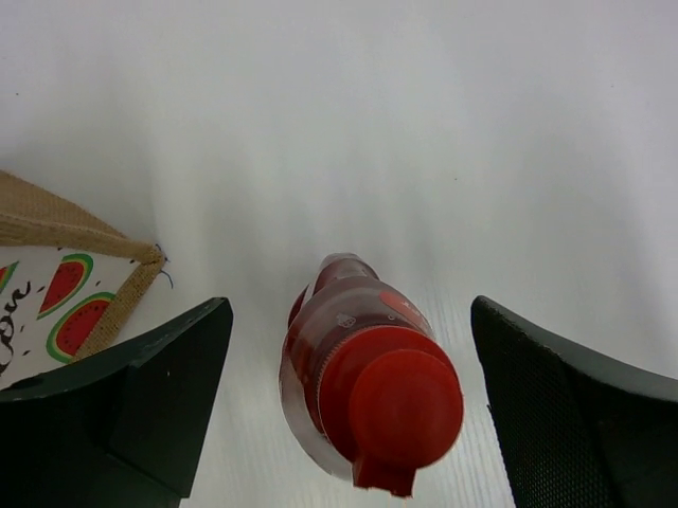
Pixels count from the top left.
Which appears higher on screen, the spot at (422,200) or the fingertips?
the spot at (422,200)
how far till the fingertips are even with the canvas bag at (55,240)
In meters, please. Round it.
0.03 m
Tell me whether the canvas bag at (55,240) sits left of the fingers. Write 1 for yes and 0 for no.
1
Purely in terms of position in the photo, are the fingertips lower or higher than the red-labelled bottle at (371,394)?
higher
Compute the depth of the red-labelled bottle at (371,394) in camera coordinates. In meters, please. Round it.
0.08 m
